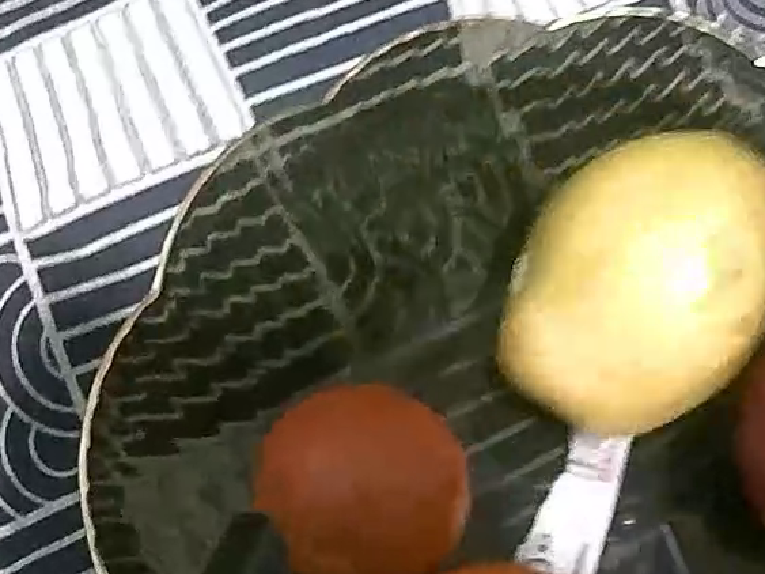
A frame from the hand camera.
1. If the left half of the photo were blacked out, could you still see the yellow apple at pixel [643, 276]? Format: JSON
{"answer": "yes"}
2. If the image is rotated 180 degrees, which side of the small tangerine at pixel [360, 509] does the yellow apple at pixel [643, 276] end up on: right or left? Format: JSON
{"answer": "left"}
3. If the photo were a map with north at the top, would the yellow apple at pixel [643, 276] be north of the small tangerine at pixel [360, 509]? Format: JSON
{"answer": "yes"}
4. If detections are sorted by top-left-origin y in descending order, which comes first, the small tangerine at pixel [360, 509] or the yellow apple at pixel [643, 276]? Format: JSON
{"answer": "the small tangerine"}
